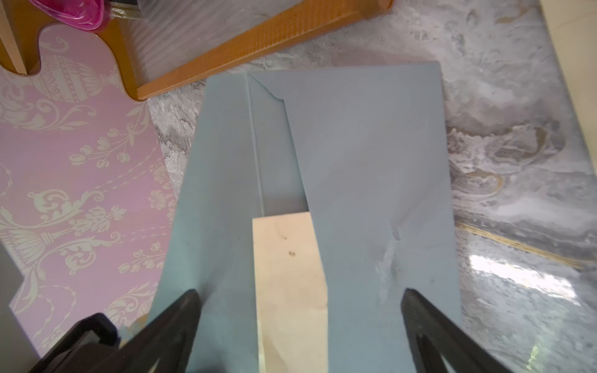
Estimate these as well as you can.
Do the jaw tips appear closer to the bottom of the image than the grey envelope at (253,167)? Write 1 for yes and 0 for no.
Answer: 1
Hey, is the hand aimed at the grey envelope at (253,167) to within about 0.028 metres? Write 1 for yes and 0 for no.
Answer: 0
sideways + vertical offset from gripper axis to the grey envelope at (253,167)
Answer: left: 25 millimetres, then up: 45 millimetres
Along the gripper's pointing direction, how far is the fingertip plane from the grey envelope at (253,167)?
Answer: 40 millimetres
